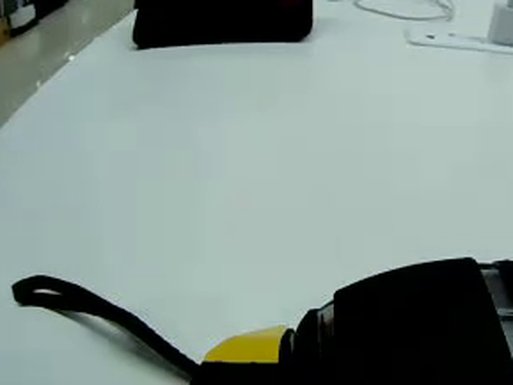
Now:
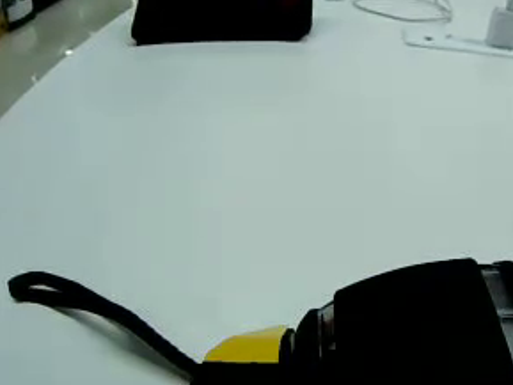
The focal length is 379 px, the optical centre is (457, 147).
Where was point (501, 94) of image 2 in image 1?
[504, 92]
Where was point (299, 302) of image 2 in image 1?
[299, 302]
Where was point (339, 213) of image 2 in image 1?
[342, 214]
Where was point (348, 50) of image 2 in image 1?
[350, 50]
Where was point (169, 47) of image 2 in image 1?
[171, 50]
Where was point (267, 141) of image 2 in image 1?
[269, 143]
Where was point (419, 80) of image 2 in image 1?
[422, 79]
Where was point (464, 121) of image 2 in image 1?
[467, 119]
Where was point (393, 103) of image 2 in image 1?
[395, 103]
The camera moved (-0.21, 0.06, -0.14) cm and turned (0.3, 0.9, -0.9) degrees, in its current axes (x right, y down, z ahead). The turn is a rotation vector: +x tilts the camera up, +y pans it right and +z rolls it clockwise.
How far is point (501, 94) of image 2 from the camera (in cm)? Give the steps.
In image 1: (504, 92)
Lens distortion: small
Corrected for the turn = (504, 92) rotated by (-0.3, -0.9, 0.9) degrees = (499, 95)
Shift in x = 499 - 501 = -2 px, too small to triangulate
Depth by eye ≈ 37.8 cm
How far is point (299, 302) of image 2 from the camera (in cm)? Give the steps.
In image 1: (299, 302)
Lens distortion: too large to triangulate
Depth by eye ≈ 15.3 cm
